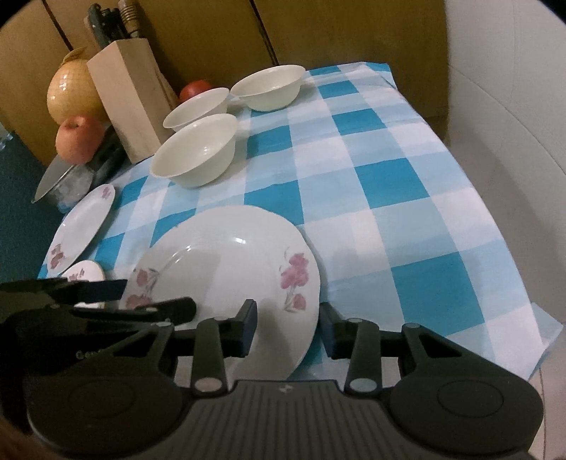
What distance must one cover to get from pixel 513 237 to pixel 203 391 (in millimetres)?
564

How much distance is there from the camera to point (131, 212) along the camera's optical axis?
309 millimetres

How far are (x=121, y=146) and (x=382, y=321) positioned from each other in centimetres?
49.5

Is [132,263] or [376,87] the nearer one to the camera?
[132,263]

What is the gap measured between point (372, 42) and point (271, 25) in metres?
0.191

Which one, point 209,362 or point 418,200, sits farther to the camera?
point 418,200

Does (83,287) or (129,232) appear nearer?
(83,287)

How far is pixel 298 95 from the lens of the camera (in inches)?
14.31

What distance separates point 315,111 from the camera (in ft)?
1.044

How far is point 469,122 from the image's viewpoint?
0.419 metres

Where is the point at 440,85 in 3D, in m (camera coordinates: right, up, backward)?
(0.346, 0.357, -0.434)

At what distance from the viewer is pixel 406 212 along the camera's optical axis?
0.639ft

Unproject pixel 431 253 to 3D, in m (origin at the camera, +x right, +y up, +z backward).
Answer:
(0.104, -0.005, -0.170)

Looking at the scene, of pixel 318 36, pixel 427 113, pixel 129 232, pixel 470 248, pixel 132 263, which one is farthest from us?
pixel 427 113

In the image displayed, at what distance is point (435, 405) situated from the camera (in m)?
0.044

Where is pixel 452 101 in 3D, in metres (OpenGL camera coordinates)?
(0.384, 0.333, -0.452)

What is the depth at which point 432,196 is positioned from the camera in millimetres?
195

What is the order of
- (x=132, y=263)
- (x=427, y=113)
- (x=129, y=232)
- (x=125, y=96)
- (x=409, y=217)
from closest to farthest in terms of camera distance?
1. (x=409, y=217)
2. (x=132, y=263)
3. (x=129, y=232)
4. (x=125, y=96)
5. (x=427, y=113)

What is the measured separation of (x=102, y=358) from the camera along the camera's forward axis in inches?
2.25

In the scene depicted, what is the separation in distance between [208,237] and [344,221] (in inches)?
4.53

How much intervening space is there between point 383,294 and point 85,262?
12.81 inches

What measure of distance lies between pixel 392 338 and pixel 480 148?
54.5 cm

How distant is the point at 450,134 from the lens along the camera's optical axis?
1.726 feet
